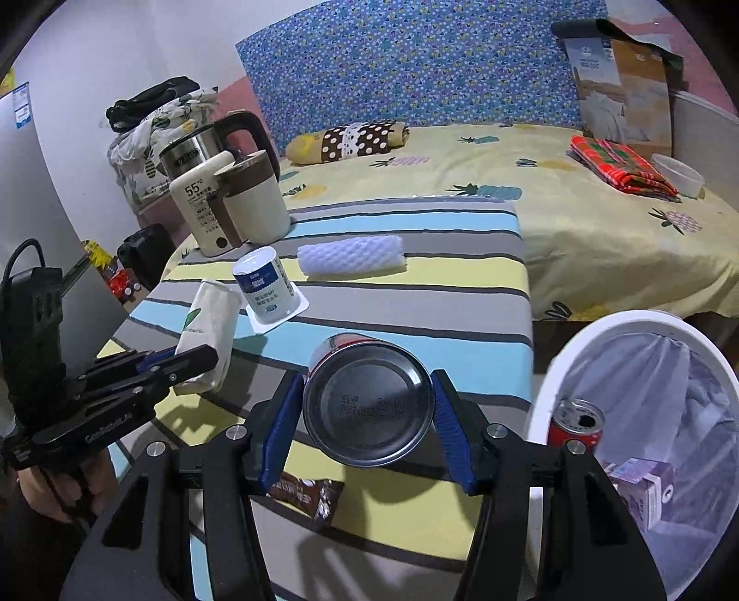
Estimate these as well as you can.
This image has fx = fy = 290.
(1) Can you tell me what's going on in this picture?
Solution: A gripper holds a can above a striped tabletop scattered with small items, with a lined bin to the right and a bed behind.
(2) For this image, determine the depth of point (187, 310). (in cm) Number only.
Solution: 34.0
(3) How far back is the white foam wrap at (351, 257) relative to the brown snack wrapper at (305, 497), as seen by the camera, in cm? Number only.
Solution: 14.5
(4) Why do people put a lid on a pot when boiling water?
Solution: The lid keeps heat in, so the water boils faster.
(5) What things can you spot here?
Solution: Can, kettle, snack wrapper, white cup, bin, bed, folded plaid cloth
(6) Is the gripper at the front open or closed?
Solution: It is closed around a can.
